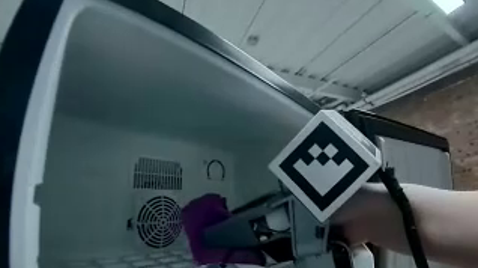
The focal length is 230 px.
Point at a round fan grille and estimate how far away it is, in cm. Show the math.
Location: (160, 217)
Opposite edges: (158, 196), (158, 247)
Span in pixels = 247 − 196 = 51 px
True span ≈ 8.0 cm
Distance = focal length × true span / span in pixels = 230 × 8.0 / 51 = 36.1 cm
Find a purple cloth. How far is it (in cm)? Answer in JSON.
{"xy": [208, 208], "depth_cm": 25.8}
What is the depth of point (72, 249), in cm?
25.1
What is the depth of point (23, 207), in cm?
7.9
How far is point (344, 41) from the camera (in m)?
2.354
